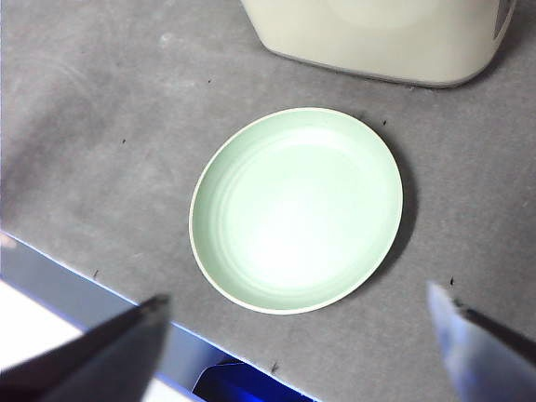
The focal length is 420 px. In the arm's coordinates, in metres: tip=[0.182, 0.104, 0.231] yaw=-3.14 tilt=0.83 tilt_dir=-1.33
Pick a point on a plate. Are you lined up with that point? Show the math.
Plate: pixel (296, 205)
Going straight down, the gripper lands at: (370, 369)
Gap right in the image ≈ -0.062 m
Gap up in the image ≈ 0.145 m
Image right, in the arm's axes = (cos(yaw), sin(yaw)) = (cos(-3.14), sin(-3.14)) = (-1.000, -0.002)
Image up, in the arm's axes = (-sin(yaw), cos(yaw)) = (0.002, -1.000)
Move = gap right × image right + gap up × image up = -0.062 × (-1.000, -0.002) + 0.145 × (0.002, -1.000) = (0.062, -0.145) m
Target = tip + move = (0.182, 0.104) + (0.062, -0.145) = (0.244, -0.041) m
Length of the move = √(0.062² + (-0.145)²) = 0.158 m
Lined up (within 0.02 m)? 0.158 ≥ 0.02, so no
